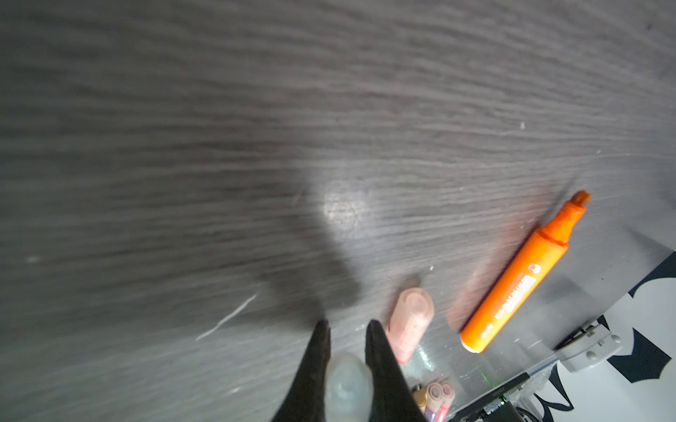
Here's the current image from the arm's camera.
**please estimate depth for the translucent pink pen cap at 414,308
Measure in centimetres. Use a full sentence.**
Measured from the camera, the translucent pink pen cap at 414,308 is 10.2 centimetres away.

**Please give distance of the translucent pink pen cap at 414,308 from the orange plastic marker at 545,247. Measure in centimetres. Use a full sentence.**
The direct distance between the translucent pink pen cap at 414,308 and the orange plastic marker at 545,247 works out to 7.7 centimetres.

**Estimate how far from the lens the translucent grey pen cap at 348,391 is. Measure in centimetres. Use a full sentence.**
Relative to the camera, the translucent grey pen cap at 348,391 sits at a depth of 6.1 centimetres.

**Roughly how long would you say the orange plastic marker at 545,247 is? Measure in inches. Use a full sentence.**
Physically, the orange plastic marker at 545,247 is about 4.7 inches in length.

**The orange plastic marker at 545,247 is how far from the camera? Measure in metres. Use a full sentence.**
The camera is separated from the orange plastic marker at 545,247 by 0.119 metres.

